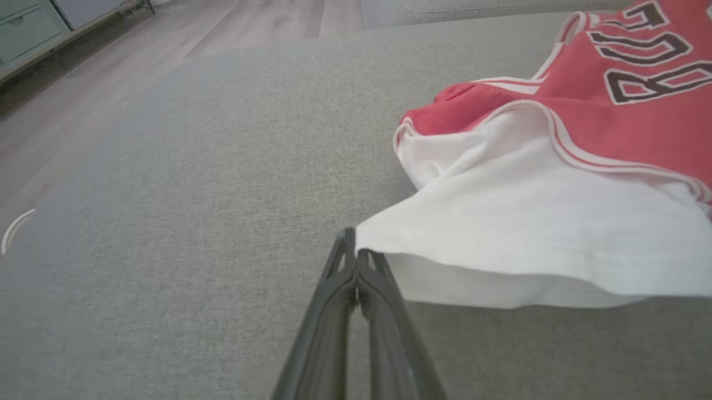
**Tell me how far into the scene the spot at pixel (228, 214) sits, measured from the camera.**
16.4 cm

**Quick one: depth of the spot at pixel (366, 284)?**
7.7 cm

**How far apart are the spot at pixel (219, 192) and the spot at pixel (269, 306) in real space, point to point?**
8.7 cm

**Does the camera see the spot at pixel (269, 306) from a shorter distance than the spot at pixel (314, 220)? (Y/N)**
Y

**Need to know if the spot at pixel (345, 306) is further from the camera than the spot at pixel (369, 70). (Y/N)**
N

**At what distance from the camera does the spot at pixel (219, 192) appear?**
17.5 cm

